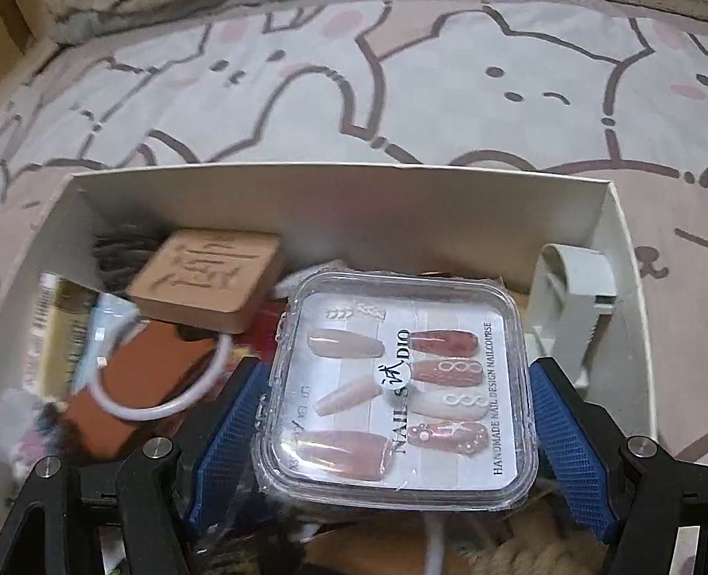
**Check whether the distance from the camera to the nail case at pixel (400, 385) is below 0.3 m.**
yep

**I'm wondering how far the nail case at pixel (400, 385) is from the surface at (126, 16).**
about 0.834 m

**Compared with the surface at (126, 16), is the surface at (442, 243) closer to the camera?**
yep

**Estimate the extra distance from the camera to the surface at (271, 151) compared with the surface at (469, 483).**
about 0.262 m

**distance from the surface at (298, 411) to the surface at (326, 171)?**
about 0.105 m

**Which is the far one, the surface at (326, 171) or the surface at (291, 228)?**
the surface at (291, 228)

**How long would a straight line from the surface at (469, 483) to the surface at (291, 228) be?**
about 0.155 m

